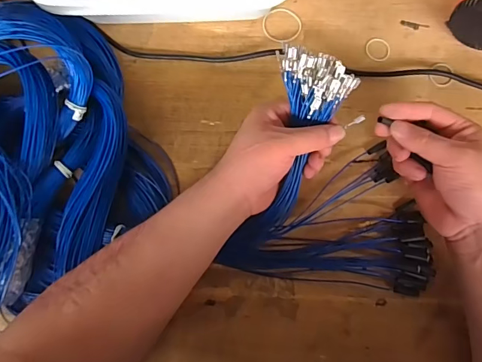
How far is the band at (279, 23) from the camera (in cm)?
49.9
